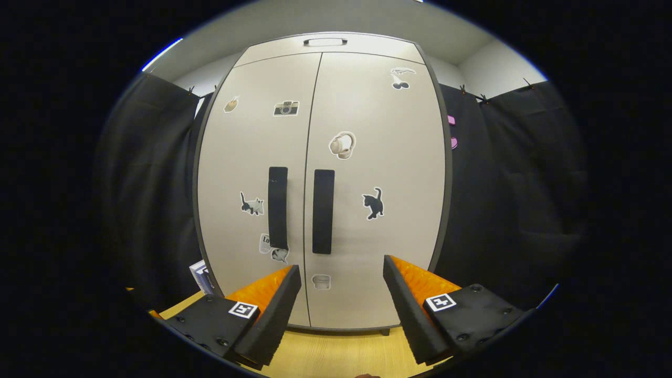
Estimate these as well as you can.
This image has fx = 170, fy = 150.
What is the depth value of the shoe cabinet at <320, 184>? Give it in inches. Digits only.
9.4
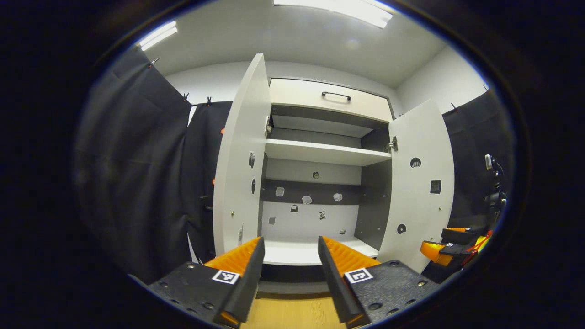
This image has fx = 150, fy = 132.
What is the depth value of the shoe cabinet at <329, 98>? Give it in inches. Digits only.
19.1
